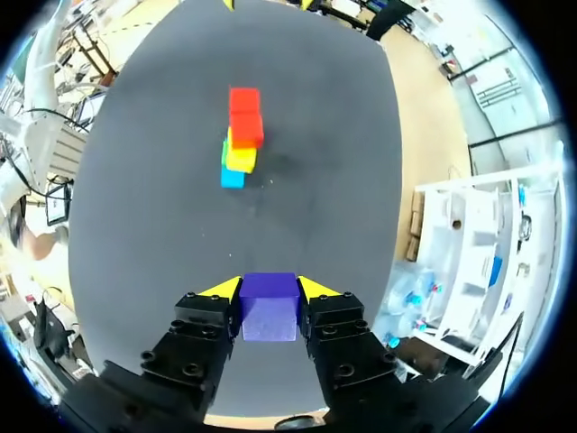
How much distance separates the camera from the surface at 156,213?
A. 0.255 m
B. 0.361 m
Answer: A
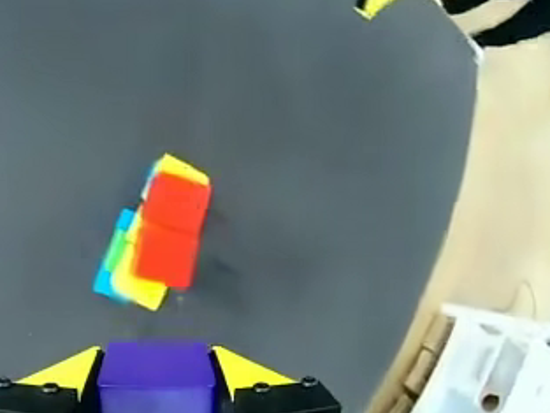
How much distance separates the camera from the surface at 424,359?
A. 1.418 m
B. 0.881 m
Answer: A
